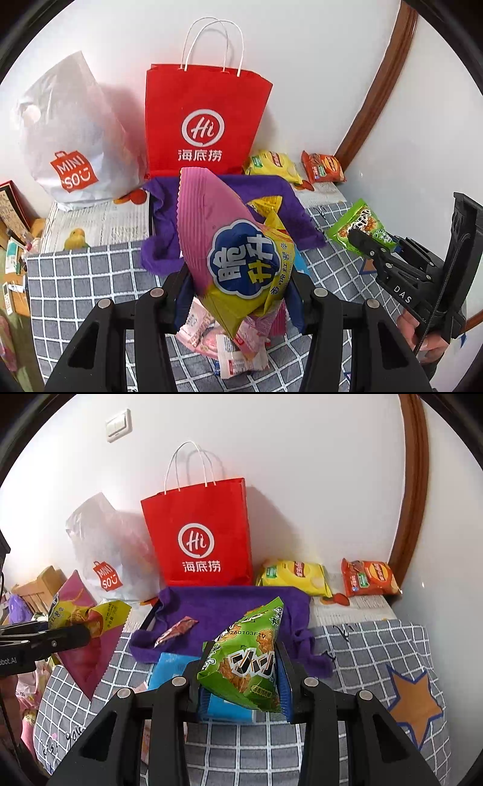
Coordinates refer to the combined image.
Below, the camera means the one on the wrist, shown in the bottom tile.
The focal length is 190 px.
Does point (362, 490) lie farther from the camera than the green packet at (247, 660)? Yes.
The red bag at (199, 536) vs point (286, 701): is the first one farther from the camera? Yes.
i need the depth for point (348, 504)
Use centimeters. 38.7
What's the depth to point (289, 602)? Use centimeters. 40.8
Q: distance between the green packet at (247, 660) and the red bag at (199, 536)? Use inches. 13.5
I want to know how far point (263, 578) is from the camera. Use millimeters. 446
